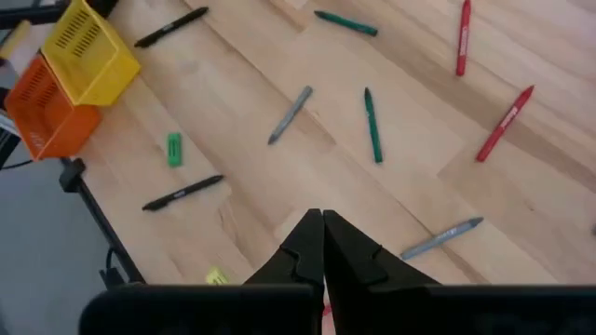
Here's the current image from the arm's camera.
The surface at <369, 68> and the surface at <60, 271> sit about 2.044 m from each other.
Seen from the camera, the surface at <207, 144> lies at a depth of 0.426 m.
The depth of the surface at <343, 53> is 0.370 m.
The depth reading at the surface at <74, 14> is 0.487 m.
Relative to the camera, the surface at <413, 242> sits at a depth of 0.318 m.
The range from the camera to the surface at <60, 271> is 1.671 m.
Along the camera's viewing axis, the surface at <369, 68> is 0.357 m out.
